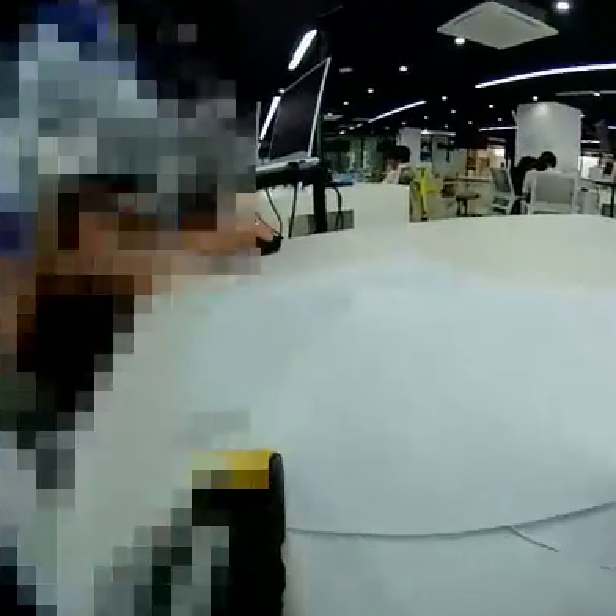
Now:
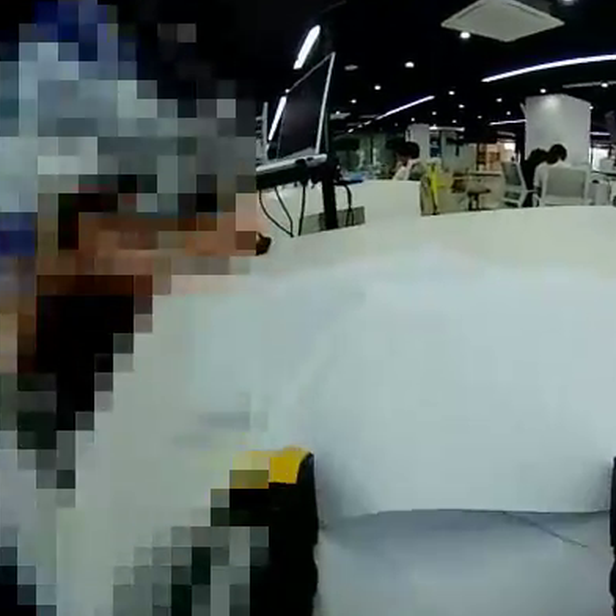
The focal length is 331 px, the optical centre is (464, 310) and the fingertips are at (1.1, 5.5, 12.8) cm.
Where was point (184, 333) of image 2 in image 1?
[178, 335]
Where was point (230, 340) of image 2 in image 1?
[222, 343]
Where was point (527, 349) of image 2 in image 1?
[511, 359]
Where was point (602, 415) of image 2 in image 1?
[590, 426]
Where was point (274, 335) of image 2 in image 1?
[265, 339]
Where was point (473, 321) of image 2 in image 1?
[460, 330]
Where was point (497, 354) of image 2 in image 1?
[482, 362]
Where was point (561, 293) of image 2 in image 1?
[546, 304]
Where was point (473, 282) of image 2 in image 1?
[461, 291]
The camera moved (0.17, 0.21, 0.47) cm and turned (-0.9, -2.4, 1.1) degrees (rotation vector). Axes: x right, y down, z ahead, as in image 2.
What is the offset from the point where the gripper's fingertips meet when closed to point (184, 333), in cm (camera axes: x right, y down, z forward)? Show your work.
Match in image 1: (178, 335)
Lens distortion: too large to triangulate
Depth ≈ 20.8 cm
Right of the camera ≈ -24.1 cm
Down from the camera ≈ 2.0 cm
Offset = (right, down, depth) - fingertips = (-24.1, 2.0, 20.8) - (1.1, 5.5, 12.8) = (-25.2, -3.5, 8.0) cm
Is that point where the fingertips would close? no
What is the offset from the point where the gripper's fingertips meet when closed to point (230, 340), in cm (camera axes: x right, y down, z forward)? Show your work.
Match in image 1: (222, 343)
Lens distortion: too large to triangulate
Depth ≈ 20.2 cm
Right of the camera ≈ -17.5 cm
Down from the camera ≈ 2.2 cm
Offset = (right, down, depth) - fingertips = (-17.5, 2.2, 20.2) - (1.1, 5.5, 12.8) = (-18.6, -3.3, 7.4) cm
Is that point where the fingertips would close? no
